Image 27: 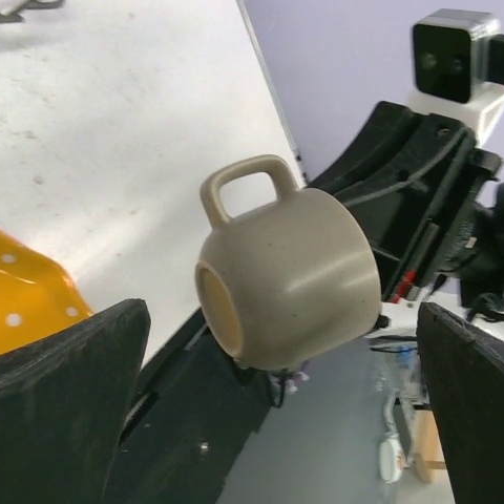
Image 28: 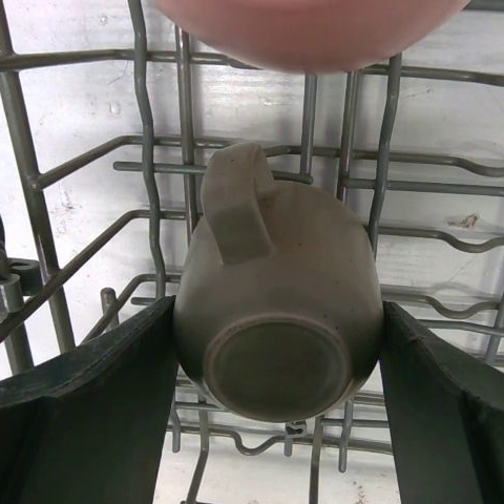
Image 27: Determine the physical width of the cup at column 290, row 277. about 2.7 inches
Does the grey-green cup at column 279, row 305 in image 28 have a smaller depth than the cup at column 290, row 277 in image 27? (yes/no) yes
